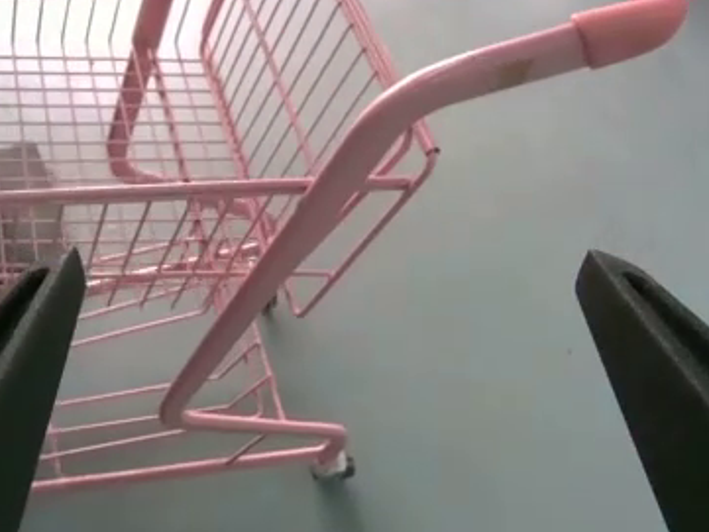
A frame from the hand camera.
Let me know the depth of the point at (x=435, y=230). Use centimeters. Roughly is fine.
About 147 cm.

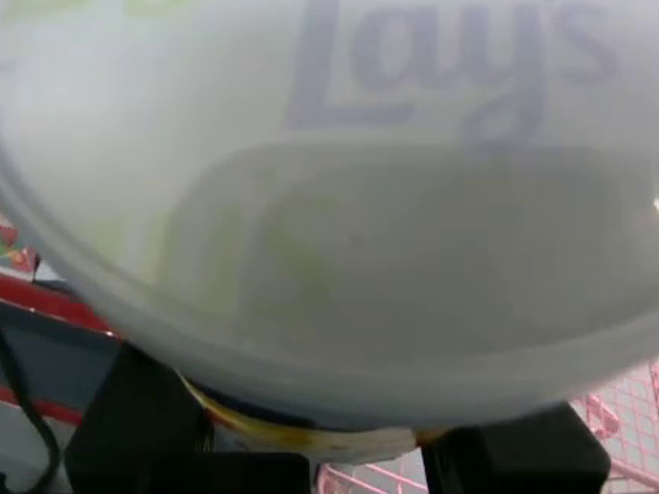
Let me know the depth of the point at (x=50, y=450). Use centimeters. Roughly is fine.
About 95 cm.

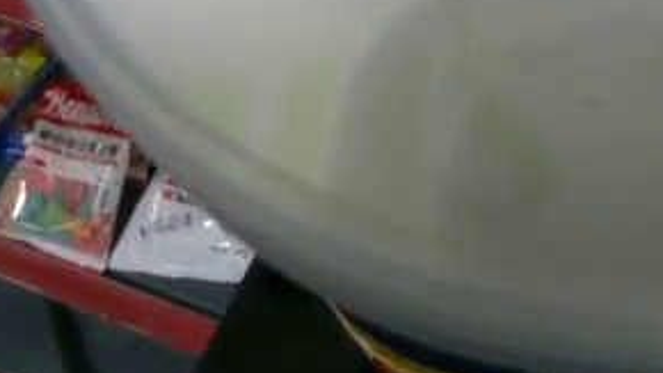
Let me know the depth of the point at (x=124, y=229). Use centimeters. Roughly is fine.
About 73 cm.

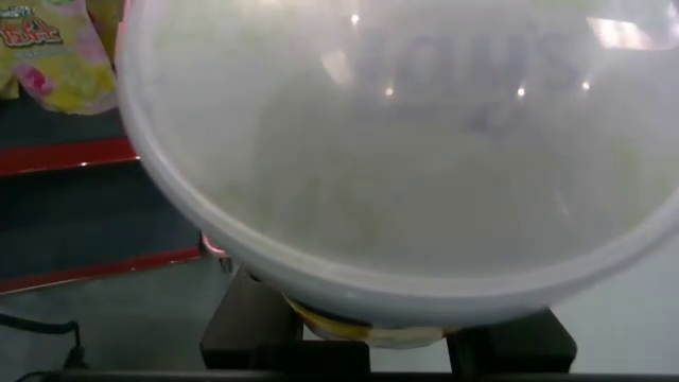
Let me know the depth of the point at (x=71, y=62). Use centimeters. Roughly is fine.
About 50 cm.

